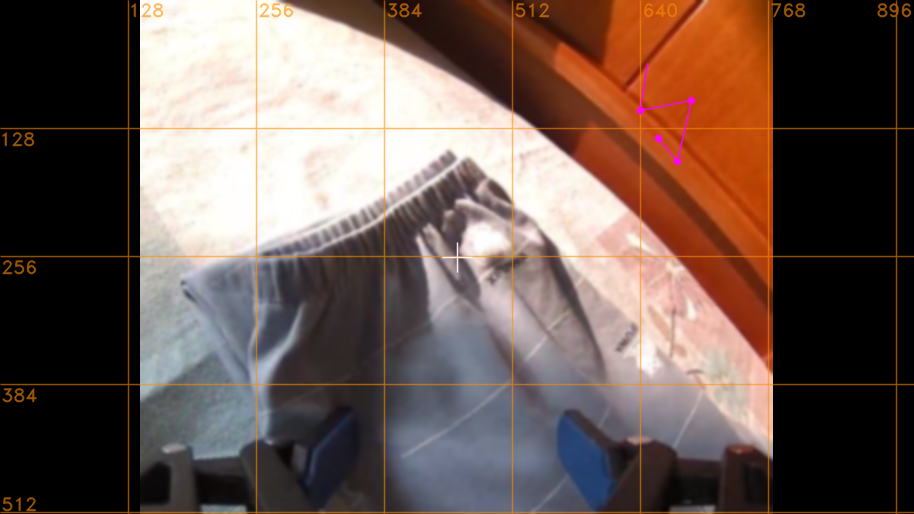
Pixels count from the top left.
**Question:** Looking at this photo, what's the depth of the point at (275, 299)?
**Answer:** ~13.6 cm

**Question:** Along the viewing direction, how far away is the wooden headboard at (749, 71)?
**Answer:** ~33.6 cm

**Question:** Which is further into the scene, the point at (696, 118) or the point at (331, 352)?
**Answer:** the point at (696, 118)

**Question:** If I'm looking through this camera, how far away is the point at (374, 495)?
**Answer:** ~12.6 cm

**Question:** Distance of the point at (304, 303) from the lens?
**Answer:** ~13.9 cm

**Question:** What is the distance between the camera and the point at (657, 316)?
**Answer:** ~31.9 cm

